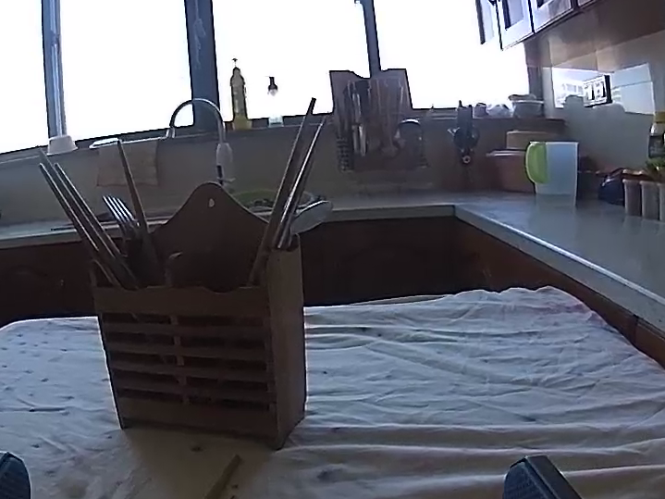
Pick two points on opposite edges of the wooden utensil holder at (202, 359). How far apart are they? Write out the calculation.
Actual size ≈ 15.4 cm
Edges: (108, 371), (305, 344)
Apparent size = sqrt((305 - 108)^2 + (371 - 344)^2) = 199 px
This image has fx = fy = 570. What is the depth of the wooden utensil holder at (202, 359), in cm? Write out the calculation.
Distance = focal length * actual size / apparent size = 570 * 15.4 / 199 = 44.1 cm
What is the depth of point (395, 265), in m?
1.46
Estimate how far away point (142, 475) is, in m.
0.36
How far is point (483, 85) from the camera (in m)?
1.96
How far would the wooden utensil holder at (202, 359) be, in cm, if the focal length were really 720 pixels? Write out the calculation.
Distance = focal length * actual size / apparent size = 720 * 15.4 / 199 = 55.7 cm
